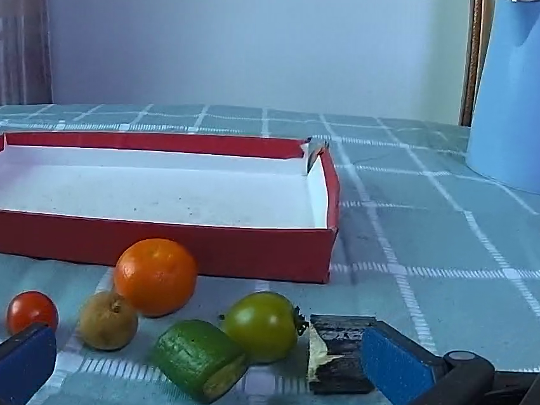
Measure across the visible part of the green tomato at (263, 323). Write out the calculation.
True size ≈ 3.3 cm
Endpoints: (241, 299), (290, 352)
Apparent size = √((290 - 241)² + (352 - 299)²) = 72 px
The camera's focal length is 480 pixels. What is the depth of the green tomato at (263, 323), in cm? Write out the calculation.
Depth = focal length × true size / apparent size = 480 × 3.3 / 72 = 22.0 cm
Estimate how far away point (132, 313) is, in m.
0.220
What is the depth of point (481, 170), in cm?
49.5
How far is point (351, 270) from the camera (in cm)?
29.3
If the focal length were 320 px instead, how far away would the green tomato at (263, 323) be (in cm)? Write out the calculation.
Depth = focal length × true size / apparent size = 320 × 3.3 / 72 = 14.7 cm
